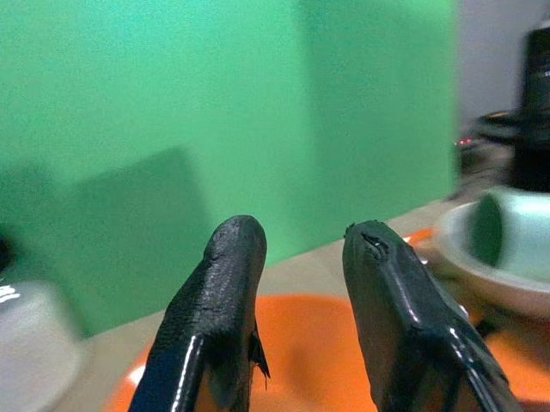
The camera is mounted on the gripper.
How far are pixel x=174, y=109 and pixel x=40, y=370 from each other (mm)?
275 millimetres

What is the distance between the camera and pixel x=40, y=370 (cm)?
30.9 centimetres

